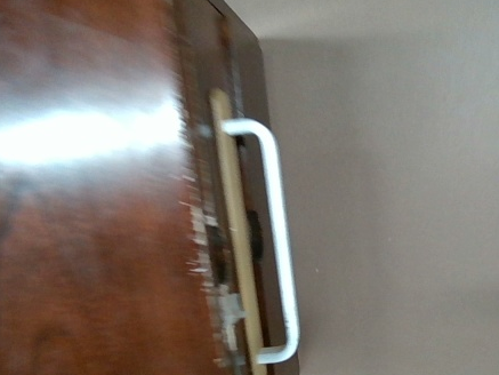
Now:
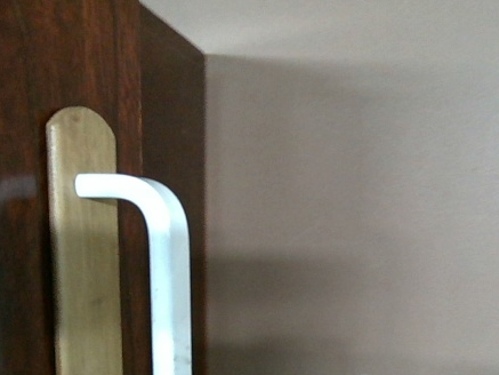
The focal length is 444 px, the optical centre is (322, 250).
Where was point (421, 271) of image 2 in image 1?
[414, 169]
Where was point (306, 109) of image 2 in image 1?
[331, 70]
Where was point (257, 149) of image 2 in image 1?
[300, 100]
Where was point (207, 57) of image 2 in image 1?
[260, 40]
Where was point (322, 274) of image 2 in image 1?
[351, 179]
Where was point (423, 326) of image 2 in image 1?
[418, 203]
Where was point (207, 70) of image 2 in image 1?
[261, 49]
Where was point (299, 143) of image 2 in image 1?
[328, 94]
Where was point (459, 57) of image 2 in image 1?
[427, 28]
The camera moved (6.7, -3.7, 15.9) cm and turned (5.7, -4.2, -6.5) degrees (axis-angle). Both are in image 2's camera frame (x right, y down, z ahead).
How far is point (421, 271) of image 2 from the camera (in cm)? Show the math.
Match in image 1: (414, 169)
Lens distortion: small
Without the rotation = (414, 169) rotated by (-5.7, 4.2, 6.5) degrees = (453, 226)
Shift in y = 226 - 271 = -45 px
Pixels from centre = 226 - 250 = -24 px
Depth = (focal length * move down - pixels from centre * move ahead) / shift = (444 * (-3.7) - (-24) * 15.9) / (-45) = (-1642.8 - (-381.6)) / (-45) = -1261.2 / (-45) = 28.0 cm
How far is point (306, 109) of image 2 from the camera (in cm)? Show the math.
Match in image 1: (331, 70)
Lens distortion: small
Without the rotation = (331, 70) rotated by (-5.7, 4.2, 6.5) degrees = (380, 123)
Shift in x = 380 - 306 = 74 px
Pixels from centre = 380 - 322 = 58 px
Depth = (focal length * move right - pixels from centre * move ahead) / shift = (444 * 6.7 - 58 * 15.9) / 74 = (2974.8 - 922.2) / 74 = 2052.6 / 74 = 27.7 cm
